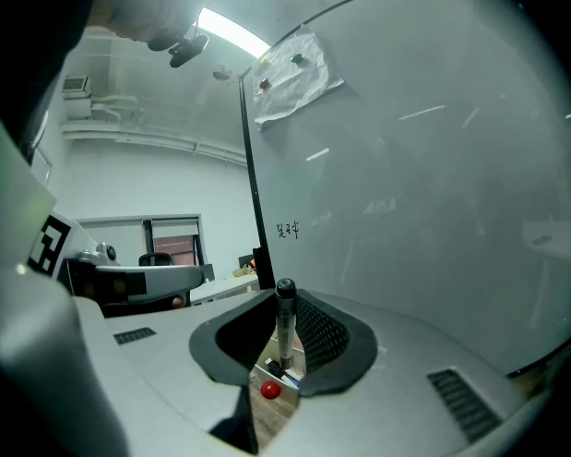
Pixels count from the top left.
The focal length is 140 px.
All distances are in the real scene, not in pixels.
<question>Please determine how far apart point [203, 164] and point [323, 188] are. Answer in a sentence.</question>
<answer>The straight-line distance between point [203, 164] and point [323, 188] is 2.611 m.</answer>
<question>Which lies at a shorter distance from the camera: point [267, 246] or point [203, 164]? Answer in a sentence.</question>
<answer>Of point [267, 246] and point [203, 164], the camera is closer to point [267, 246].</answer>
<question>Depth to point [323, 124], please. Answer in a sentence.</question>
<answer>The distance between the camera and point [323, 124] comes out to 0.182 m.</answer>
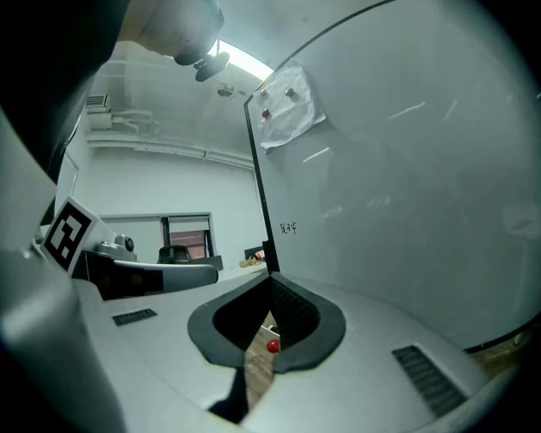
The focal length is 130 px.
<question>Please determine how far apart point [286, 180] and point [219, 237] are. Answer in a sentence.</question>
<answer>The straight-line distance between point [286, 180] and point [219, 237] is 2.144 m.</answer>
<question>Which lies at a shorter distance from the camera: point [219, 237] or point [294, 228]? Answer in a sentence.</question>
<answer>Of point [219, 237] and point [294, 228], the camera is closer to point [294, 228].</answer>
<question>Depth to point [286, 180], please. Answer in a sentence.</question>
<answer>The distance between the camera and point [286, 180] comes out to 0.311 m.</answer>
